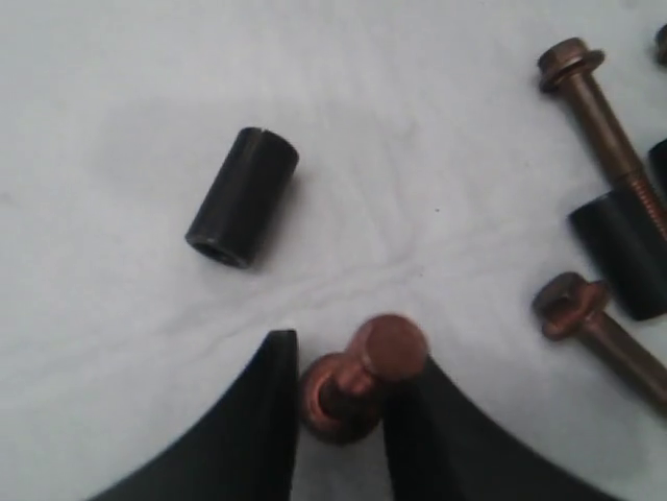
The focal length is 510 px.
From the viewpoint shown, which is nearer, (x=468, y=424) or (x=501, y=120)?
(x=468, y=424)

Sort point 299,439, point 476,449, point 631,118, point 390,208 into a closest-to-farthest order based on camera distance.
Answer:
1. point 476,449
2. point 299,439
3. point 390,208
4. point 631,118

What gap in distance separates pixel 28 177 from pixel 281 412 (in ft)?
0.32

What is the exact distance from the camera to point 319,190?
0.15m

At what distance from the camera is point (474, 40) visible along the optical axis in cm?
17.1

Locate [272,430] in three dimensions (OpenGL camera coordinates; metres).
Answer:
(-0.010, -0.031, -0.080)

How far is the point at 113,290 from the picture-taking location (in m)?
0.13

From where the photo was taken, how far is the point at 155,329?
5.03 inches

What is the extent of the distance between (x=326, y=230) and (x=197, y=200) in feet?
0.12

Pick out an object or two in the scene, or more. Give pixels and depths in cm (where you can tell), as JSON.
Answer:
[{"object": "bolt", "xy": [365, 379]}, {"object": "black sleeve", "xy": [242, 197], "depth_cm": 12.6}]

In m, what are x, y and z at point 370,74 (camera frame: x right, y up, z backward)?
(0.011, 0.048, -0.161)

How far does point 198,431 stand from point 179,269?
0.06 metres

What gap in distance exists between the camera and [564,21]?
0.18m

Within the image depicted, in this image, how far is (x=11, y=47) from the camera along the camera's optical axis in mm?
149

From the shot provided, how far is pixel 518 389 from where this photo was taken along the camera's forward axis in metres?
0.13

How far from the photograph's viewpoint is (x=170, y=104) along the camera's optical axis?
0.489ft

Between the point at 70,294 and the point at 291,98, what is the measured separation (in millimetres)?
81

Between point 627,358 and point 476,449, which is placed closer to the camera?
point 476,449
